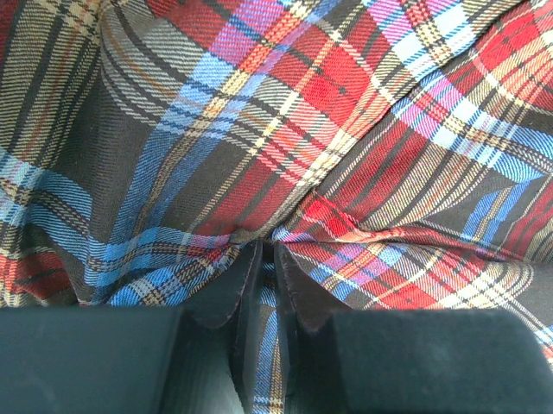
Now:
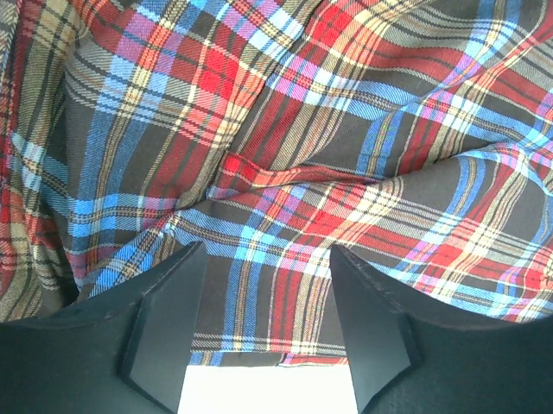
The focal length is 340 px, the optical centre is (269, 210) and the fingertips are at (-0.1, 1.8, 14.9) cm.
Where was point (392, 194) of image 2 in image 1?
[509, 289]
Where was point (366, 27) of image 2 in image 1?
[548, 50]
